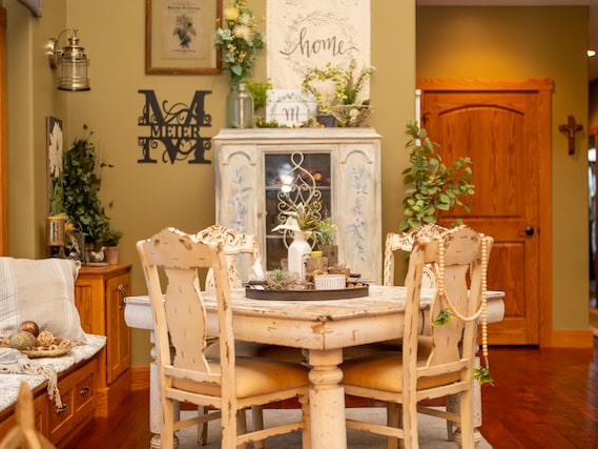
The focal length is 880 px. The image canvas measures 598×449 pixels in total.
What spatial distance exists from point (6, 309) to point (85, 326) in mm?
757

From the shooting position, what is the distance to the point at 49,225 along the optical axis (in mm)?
4947

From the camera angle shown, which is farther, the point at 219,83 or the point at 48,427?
the point at 219,83

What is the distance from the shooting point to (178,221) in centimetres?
582

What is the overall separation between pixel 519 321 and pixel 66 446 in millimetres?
4309

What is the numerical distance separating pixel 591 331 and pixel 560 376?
144cm

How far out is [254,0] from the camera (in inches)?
226

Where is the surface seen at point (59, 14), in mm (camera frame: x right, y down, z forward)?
(-1516, -1330, 5566)

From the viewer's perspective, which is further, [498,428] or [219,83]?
[219,83]

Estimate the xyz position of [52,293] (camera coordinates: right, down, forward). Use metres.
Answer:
(-1.23, 0.35, 4.39)

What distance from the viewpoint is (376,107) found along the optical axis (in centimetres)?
574

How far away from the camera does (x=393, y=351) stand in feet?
12.3

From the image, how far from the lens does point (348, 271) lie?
3683 mm

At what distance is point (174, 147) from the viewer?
579 cm

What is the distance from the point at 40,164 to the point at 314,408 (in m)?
2.72

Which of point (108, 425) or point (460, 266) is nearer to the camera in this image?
point (460, 266)

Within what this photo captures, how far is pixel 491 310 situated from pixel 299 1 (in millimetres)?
2950

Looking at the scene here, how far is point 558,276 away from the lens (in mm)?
7304

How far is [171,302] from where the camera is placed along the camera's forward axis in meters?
3.13

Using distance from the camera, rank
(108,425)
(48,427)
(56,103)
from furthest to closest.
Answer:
(56,103), (108,425), (48,427)

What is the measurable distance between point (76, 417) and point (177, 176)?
77.4 inches

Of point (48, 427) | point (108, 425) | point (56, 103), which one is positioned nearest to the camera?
point (48, 427)

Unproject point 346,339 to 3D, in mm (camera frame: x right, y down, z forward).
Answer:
(157, 381, 2914)
